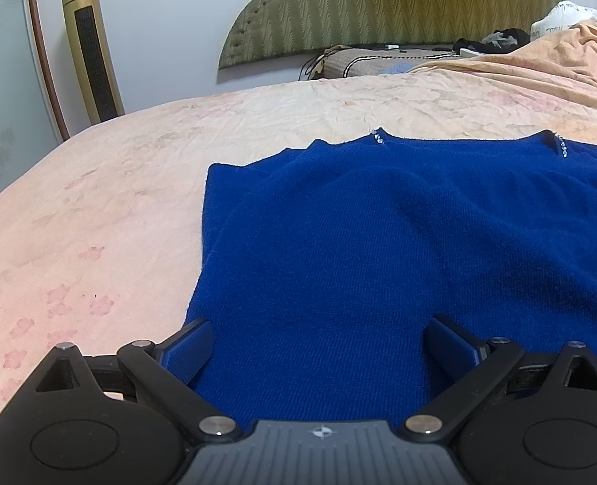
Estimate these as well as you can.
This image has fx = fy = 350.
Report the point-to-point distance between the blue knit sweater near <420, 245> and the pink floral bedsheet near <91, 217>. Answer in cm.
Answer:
About 27.8 cm.
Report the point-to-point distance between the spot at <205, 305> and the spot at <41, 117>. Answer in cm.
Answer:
About 147.2 cm.
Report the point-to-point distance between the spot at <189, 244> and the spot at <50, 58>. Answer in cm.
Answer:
About 148.8 cm.
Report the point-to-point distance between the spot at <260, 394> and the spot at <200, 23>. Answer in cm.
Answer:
About 140.4 cm.
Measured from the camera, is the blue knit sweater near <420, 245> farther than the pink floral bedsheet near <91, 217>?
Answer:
Nope.
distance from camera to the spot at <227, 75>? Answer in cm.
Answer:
The depth is 127.3 cm.
